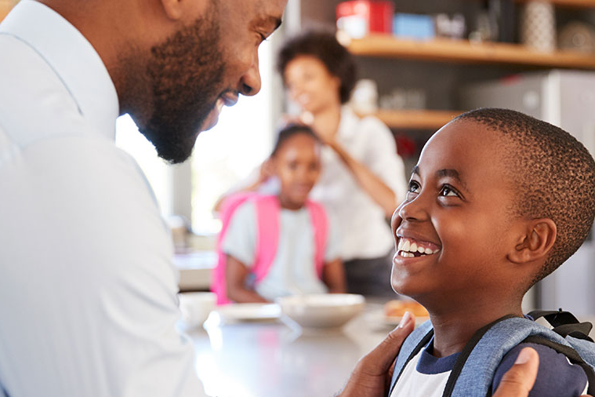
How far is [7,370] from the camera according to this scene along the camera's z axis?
719 millimetres

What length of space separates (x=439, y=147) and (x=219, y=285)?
2028 millimetres

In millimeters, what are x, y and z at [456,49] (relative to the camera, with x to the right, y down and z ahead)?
(856, -797, 4773)

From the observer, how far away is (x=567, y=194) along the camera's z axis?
3.36 ft

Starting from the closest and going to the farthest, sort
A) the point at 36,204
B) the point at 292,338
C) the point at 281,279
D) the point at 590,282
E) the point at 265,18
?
the point at 36,204, the point at 265,18, the point at 292,338, the point at 281,279, the point at 590,282

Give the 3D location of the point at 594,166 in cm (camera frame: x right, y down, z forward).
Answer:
(36, -4, 105)

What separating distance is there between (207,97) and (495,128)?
332 millimetres

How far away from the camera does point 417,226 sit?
3.36 ft

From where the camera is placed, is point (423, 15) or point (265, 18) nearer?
point (265, 18)

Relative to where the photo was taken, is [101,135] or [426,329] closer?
[101,135]

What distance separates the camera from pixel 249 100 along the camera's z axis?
4.93 meters

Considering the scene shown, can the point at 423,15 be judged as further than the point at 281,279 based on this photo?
Yes

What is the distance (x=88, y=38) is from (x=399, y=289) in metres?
0.43

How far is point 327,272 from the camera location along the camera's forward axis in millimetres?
3108

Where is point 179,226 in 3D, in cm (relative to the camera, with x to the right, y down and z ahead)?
(-60, 14, 457)

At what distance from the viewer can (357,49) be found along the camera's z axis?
4.48 m

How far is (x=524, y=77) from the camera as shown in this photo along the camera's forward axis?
4856mm

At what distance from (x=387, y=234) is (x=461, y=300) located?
2349mm

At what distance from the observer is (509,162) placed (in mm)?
1003

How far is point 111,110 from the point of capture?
927 millimetres

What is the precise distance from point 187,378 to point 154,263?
10 centimetres

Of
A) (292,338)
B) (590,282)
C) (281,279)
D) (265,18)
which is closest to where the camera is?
(265,18)

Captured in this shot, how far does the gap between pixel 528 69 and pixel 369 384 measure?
4702mm
